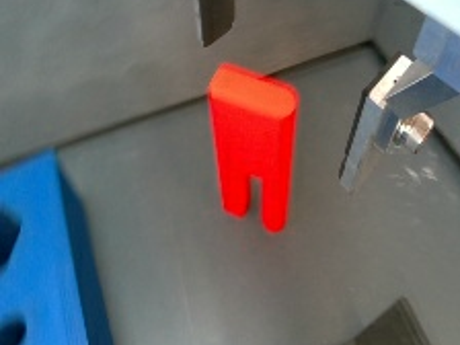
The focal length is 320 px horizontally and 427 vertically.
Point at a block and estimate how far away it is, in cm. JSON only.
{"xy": [253, 116], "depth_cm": 18.8}
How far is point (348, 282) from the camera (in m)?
0.238
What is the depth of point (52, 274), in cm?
19.1
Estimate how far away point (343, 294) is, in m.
0.234
